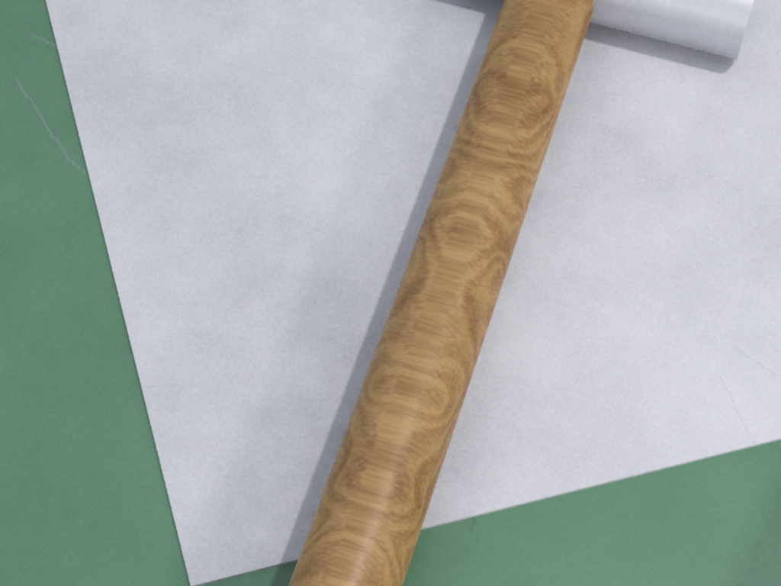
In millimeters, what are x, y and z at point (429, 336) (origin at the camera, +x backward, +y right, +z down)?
(-450, 9, 10)

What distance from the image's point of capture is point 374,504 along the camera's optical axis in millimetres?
425

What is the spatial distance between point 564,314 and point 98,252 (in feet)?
0.409

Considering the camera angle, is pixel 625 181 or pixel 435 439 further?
pixel 625 181

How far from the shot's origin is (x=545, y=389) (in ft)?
1.548

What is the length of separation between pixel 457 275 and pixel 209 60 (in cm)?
11.4

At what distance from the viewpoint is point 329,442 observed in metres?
0.462

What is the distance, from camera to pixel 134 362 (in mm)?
474

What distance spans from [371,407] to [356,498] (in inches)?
1.00

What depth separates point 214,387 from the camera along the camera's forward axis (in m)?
0.469

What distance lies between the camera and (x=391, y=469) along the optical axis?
43.0cm

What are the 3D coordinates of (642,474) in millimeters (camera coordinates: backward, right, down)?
(-461, 63, 45)

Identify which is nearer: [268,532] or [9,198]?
[268,532]

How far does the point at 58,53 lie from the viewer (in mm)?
527

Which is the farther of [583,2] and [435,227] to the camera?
[583,2]

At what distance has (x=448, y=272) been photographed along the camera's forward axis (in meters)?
0.460

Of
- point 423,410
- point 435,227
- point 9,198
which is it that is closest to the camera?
point 423,410

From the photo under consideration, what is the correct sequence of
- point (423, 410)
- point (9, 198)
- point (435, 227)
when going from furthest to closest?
point (9, 198) > point (435, 227) > point (423, 410)

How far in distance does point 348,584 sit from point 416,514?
0.026 meters

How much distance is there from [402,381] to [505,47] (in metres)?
0.109

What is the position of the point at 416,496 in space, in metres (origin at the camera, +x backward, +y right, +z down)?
(-0.432, 0.006, 0.047)

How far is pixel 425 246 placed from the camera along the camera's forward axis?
1.533ft

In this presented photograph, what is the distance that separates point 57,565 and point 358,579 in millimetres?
78
